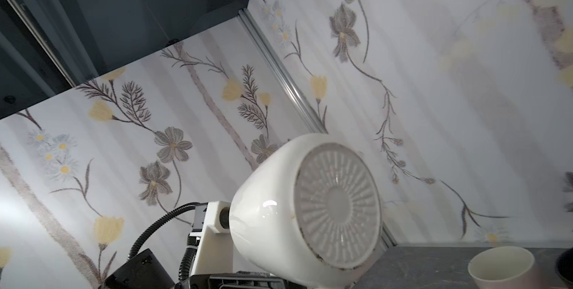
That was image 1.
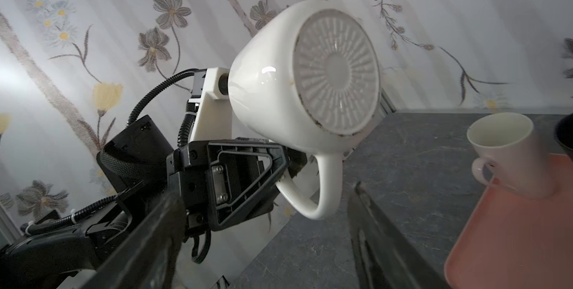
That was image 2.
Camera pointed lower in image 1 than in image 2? no
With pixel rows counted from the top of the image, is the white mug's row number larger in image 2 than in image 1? no
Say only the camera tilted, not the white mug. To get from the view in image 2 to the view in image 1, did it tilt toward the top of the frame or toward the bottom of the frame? toward the top of the frame
